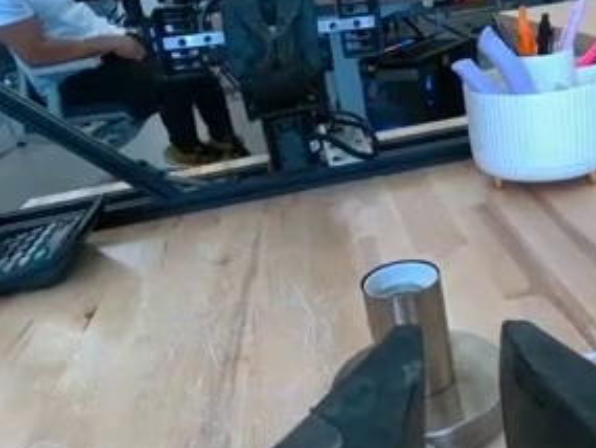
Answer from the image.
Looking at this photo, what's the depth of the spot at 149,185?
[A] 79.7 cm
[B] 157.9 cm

[A] 79.7 cm

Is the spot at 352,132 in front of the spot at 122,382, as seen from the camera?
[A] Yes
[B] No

[B] No

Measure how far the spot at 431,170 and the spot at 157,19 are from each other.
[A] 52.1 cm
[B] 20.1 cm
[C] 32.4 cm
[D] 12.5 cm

[C] 32.4 cm

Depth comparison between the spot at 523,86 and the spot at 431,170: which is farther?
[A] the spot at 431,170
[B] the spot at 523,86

[A] the spot at 431,170

